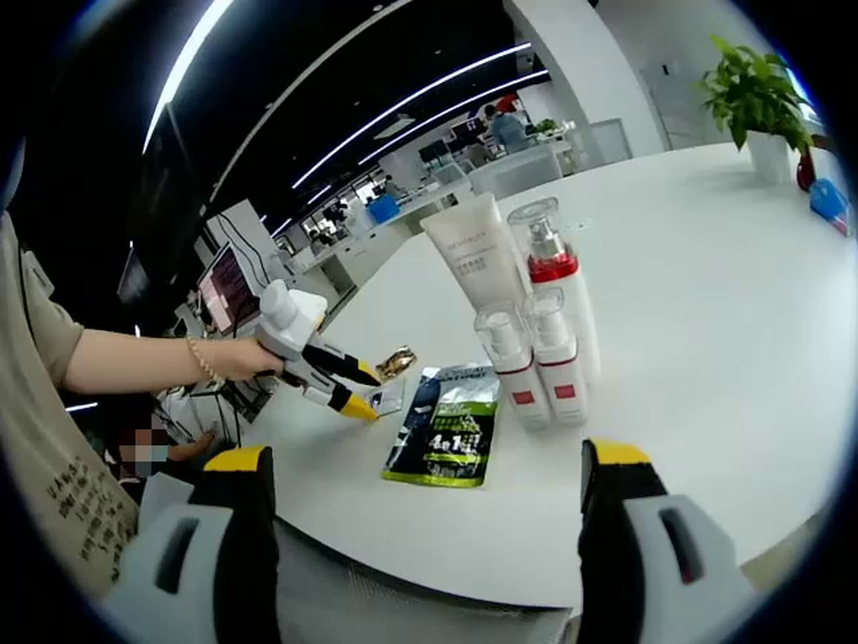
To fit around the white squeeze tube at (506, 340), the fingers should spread 2.7 centimetres.
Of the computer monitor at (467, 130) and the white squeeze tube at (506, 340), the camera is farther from the computer monitor.
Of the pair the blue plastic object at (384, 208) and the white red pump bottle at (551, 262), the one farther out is the blue plastic object.
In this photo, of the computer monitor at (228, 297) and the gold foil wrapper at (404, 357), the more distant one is the computer monitor.
